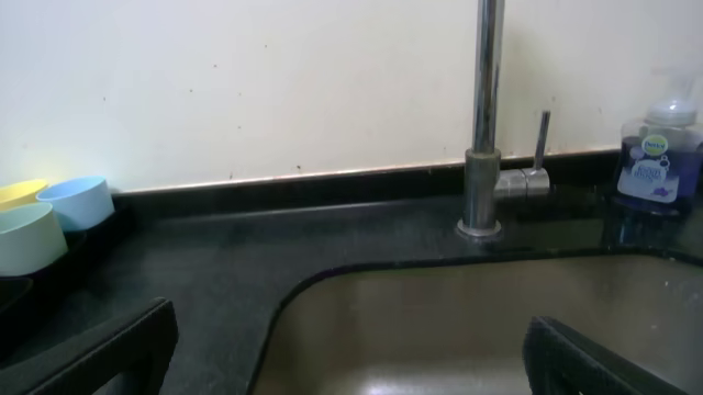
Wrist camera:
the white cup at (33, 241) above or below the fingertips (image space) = above
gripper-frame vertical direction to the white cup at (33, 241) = down
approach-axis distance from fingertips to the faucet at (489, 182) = 28 centimeters
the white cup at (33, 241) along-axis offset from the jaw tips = 24 centimeters
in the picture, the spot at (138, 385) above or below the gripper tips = below
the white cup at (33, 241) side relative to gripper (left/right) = left
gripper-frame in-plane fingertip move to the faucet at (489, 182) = right: 14 centimeters, down: 9 centimeters
